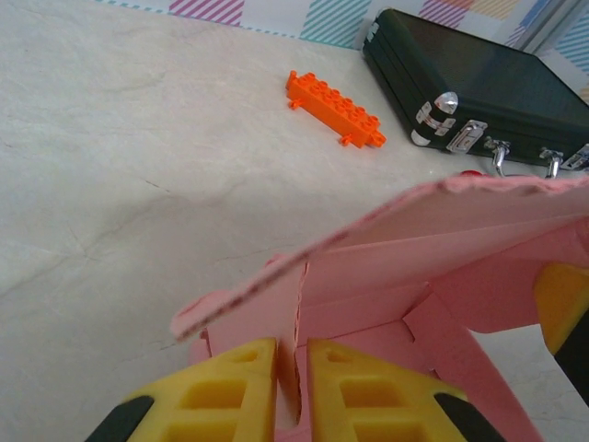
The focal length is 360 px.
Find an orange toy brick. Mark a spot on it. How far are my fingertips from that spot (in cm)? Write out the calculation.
Where the fingertips would meet: pixel (292, 359), depth ~ 9.3 cm
Orange toy brick: pixel (307, 92), depth ~ 36.1 cm
Ahead = object depth - fingertip depth = 36.1 - 9.3 = 26.8 cm
Right of the fingertips ~ 1.8 cm
Down from the fingertips ~ -16.5 cm
Total distance = sqrt(ahead**2 + right**2 + down**2) = sqrt(26.8**2 + 1.8**2 + (-16.5)**2) = 31.5 cm
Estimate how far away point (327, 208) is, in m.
0.295
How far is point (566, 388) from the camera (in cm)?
26.2
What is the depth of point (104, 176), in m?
0.243
